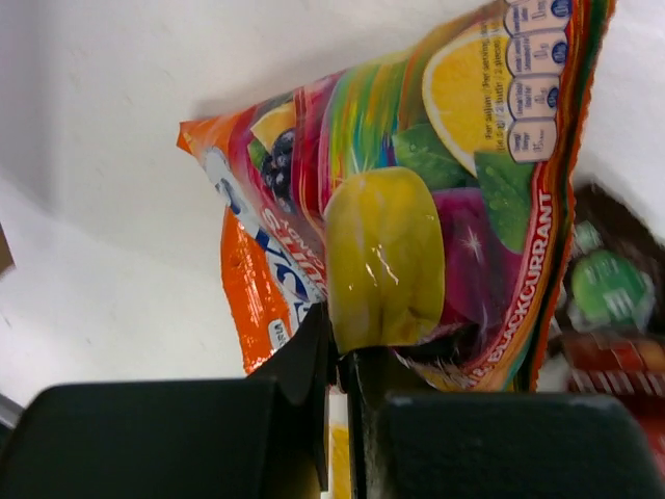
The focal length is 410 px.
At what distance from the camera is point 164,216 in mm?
212

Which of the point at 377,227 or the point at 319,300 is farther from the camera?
the point at 319,300

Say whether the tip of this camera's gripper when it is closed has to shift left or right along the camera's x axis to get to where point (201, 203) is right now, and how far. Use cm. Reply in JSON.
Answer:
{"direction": "left", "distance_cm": 6.7}

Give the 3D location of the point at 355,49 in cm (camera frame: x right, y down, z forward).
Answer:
(0.5, -7.2, 14.3)

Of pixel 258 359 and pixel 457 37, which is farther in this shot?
pixel 258 359

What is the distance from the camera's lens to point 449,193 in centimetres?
9.9

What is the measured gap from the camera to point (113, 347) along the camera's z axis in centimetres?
28.5

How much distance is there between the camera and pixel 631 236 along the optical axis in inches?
4.75

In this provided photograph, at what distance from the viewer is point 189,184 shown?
0.643 ft

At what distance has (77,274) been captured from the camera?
264 mm

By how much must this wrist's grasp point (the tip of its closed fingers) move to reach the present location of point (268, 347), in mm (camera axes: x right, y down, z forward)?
(-28, 20, 20)

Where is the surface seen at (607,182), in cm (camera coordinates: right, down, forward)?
(8.6, -2.4, 13.0)

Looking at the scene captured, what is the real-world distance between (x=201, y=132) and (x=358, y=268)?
91 millimetres

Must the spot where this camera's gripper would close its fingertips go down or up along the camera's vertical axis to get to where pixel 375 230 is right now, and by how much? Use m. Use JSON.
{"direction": "up", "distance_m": 0.024}

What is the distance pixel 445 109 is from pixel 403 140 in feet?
0.04

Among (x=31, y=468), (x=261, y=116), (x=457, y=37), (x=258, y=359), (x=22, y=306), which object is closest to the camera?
(x=31, y=468)

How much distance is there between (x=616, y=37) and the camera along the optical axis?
115 millimetres

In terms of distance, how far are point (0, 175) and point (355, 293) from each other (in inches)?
10.52

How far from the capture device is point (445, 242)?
102mm

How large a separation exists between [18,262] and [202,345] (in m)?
0.16

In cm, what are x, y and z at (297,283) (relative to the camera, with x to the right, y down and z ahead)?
(-1.5, 1.0, 14.4)

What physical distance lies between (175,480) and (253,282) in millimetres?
142

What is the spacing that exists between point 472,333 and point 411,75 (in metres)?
0.07

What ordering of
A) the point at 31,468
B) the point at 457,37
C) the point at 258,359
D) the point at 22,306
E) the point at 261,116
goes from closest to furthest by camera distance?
the point at 31,468
the point at 457,37
the point at 261,116
the point at 258,359
the point at 22,306

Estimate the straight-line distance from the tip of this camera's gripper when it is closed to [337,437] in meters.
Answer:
0.10

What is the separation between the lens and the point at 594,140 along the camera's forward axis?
12.7 centimetres

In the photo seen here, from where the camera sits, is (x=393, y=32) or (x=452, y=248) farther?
(x=393, y=32)
